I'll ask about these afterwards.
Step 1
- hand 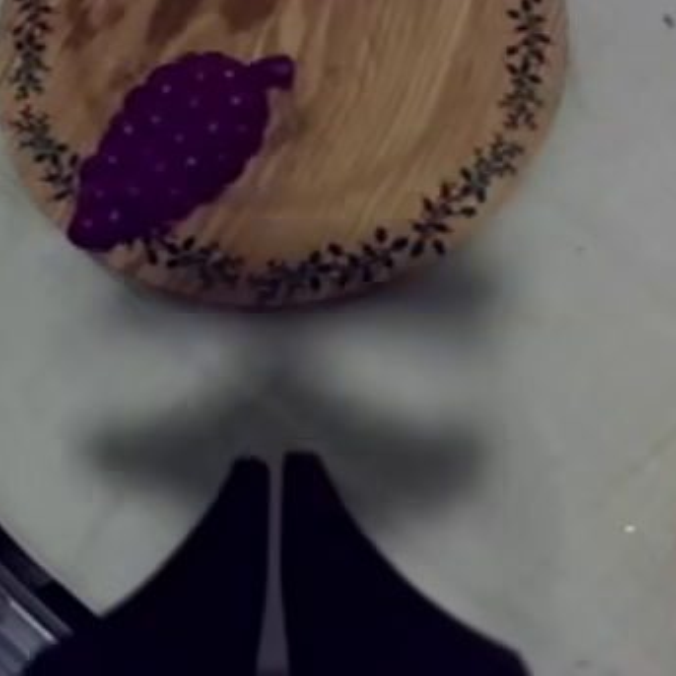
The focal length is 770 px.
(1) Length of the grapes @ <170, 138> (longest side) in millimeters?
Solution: around 104 mm
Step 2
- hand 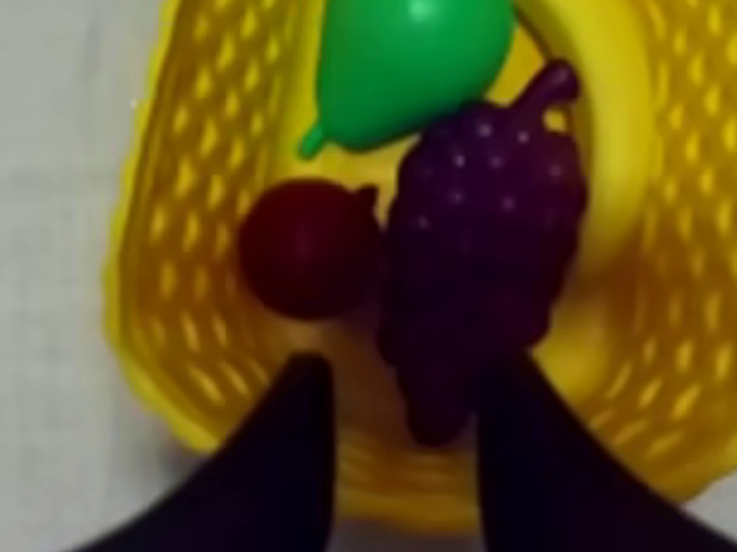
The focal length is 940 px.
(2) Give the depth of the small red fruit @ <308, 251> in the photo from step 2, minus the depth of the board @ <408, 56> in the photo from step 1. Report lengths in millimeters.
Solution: -88 mm
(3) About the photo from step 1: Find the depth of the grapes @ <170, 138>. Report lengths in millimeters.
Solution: around 333 mm
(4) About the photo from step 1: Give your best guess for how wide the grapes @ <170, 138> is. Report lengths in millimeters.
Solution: around 62 mm
